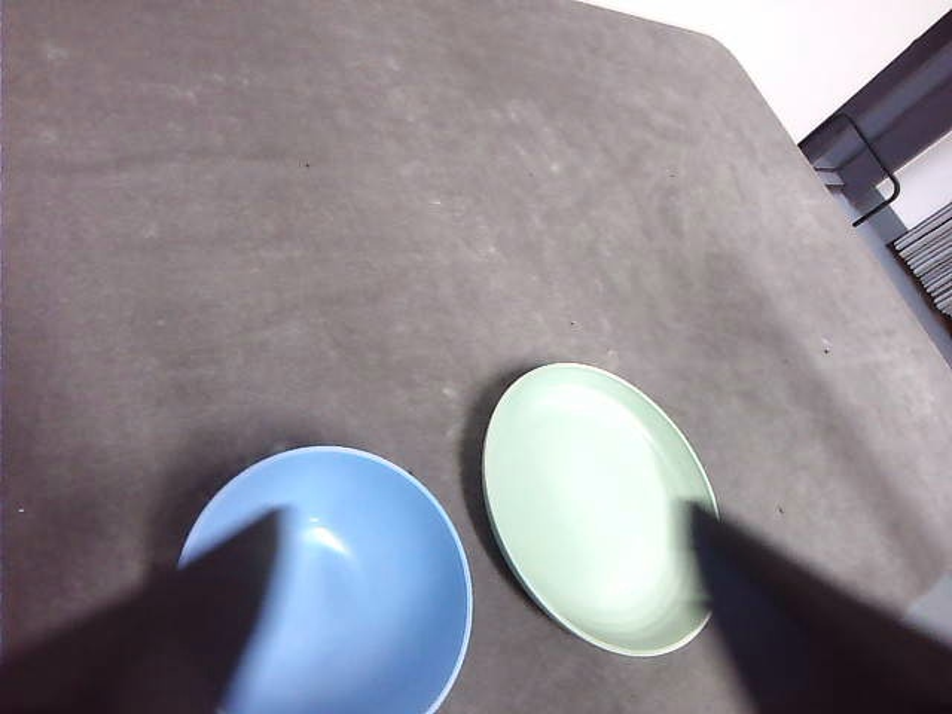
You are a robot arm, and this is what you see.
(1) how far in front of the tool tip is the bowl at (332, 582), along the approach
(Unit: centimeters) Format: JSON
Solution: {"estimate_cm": 18.2}
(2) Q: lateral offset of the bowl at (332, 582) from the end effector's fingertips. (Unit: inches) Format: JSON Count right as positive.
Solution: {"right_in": -3.2}
